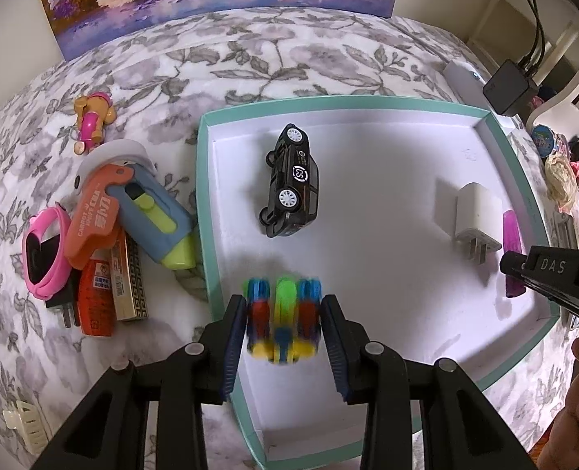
### Quick one: depth of the black car near (293,180)? Tell me briefly.
About 13.7 cm.

### Camera distance of the surface at (422,113)? Tell me briefly.
I'd estimate 18.9 cm.

### Tell me how far into the scene the multicoloured toy near (281,319) sits, measured from the camera. Tell me briefly.
It's roughly 12.0 cm from the lens.

### Please report the distance between the lens and the box near (205,219). Tell me briefly.
It's about 13.7 cm away.

### Along the viewing direction, how far away is the surface at (121,223)? Tell me briefly.
It's 13.0 cm away.

### Please compare the surface at (154,129) and the surface at (331,396) and say which is nearer to the camera. Tell me briefly.
Closer: the surface at (331,396)

